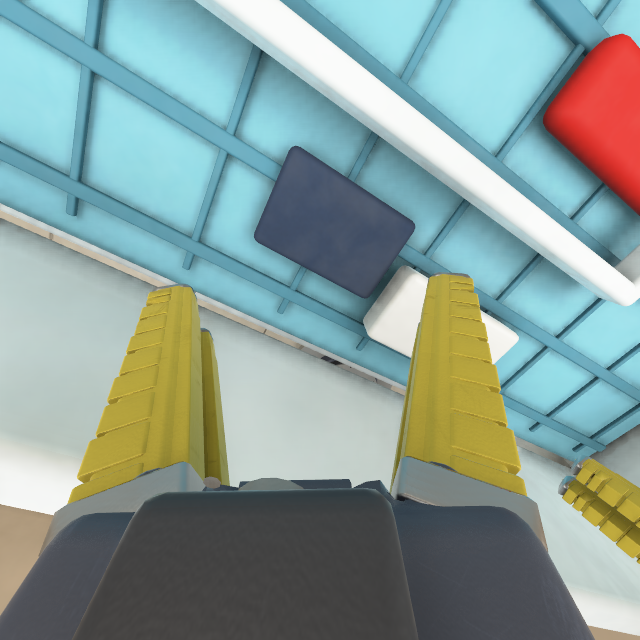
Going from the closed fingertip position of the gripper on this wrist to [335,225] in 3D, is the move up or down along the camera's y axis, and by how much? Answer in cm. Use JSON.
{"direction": "up", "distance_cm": 9.3}

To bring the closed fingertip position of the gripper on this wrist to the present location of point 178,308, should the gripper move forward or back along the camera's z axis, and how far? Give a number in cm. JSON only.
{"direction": "back", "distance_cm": 3.3}

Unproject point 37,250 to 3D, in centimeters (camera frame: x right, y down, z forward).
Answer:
(-29.4, -7.2, 26.4)

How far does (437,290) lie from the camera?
11.6cm

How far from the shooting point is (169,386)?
78mm

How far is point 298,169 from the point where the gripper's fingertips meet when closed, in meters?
0.165

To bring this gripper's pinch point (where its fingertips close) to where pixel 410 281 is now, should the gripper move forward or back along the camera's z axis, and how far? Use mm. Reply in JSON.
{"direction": "forward", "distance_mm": 122}

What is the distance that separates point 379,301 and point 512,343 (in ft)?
0.553

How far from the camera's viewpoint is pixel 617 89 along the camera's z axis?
0.211 metres

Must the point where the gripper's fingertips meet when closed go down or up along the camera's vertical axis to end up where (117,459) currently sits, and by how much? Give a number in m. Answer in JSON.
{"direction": "down", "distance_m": 0.038}

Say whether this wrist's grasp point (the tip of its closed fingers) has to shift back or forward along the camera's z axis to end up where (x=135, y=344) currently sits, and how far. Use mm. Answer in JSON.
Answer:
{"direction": "back", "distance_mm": 53}

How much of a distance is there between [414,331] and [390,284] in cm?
6.2

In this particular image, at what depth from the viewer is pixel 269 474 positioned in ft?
0.641

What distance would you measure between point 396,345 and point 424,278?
0.275ft

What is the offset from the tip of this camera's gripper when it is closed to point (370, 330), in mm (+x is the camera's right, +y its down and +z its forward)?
(64, 18, 150)

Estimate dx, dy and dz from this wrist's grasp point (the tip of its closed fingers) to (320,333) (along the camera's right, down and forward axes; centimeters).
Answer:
(0.5, 2.4, 19.7)

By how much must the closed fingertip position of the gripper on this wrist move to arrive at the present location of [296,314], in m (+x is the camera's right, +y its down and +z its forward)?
(-0.026, -0.002, 0.183)

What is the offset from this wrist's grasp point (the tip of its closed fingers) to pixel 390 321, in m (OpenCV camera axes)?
(0.085, 0.007, 0.141)

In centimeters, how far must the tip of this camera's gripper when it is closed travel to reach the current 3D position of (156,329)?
7.6

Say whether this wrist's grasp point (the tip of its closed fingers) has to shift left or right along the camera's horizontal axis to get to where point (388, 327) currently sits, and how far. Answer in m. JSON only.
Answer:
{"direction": "right", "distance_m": 0.083}
